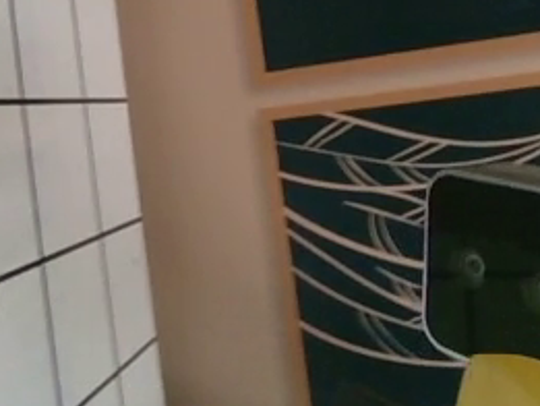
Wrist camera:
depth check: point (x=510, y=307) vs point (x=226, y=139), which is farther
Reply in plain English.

Point (x=226, y=139) sits farther back.

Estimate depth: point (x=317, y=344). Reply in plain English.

About 74.2 cm.

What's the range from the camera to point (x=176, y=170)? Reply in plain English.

Maybe 74.4 cm.

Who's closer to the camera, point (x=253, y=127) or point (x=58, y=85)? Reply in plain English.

Pretty sure it's point (x=58, y=85).

